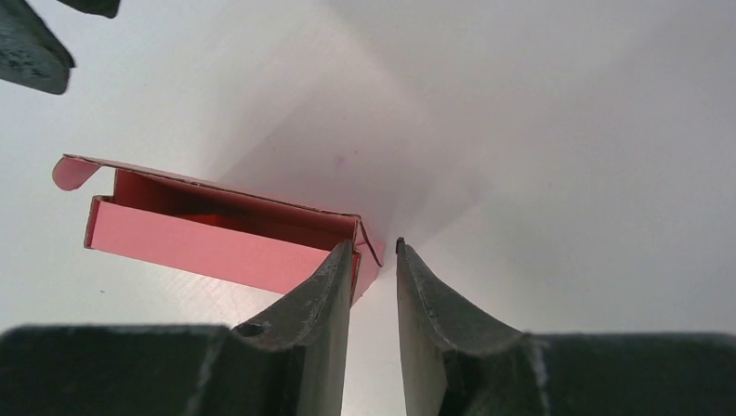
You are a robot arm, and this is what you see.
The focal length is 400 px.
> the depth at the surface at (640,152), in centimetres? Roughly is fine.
about 23 cm
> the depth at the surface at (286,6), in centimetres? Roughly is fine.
about 27 cm
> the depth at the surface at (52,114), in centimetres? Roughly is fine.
about 28 cm
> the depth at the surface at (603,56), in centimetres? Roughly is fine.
about 24 cm
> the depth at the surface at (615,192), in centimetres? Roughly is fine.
about 23 cm
